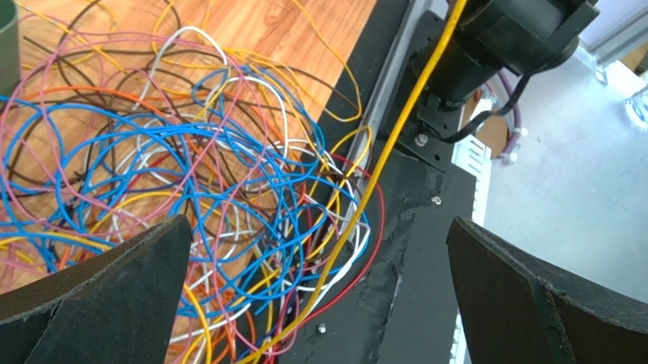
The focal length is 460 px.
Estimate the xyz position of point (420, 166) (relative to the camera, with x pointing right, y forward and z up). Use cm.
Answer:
(8.1, 38.8, 1.4)

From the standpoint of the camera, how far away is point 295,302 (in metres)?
0.283

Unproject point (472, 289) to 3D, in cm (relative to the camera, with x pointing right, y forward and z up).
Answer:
(4.1, 12.6, -2.9)

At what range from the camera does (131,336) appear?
10.4cm

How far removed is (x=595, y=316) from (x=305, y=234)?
21.9cm

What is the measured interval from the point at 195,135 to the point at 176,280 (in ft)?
0.530

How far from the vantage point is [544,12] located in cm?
31.6

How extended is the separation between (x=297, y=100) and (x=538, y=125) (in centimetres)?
30.4

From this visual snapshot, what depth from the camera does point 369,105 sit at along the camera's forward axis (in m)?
0.399

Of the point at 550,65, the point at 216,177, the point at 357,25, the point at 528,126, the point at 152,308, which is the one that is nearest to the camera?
the point at 152,308

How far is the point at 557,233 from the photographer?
444mm

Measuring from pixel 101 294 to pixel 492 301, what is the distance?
87 millimetres

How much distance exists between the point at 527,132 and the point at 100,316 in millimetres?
491

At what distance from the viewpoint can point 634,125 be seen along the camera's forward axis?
2.100 ft

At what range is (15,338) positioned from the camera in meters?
0.064

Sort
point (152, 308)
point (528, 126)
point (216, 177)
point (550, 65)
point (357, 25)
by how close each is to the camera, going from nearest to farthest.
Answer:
point (152, 308)
point (216, 177)
point (550, 65)
point (357, 25)
point (528, 126)

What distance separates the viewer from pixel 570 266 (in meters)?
0.432

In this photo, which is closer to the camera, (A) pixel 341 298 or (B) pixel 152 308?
(B) pixel 152 308

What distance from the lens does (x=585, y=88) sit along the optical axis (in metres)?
0.615

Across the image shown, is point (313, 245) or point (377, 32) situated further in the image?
point (377, 32)

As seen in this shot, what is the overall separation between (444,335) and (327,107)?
194 millimetres

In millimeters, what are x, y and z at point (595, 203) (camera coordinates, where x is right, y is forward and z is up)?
(297, 501, -23)
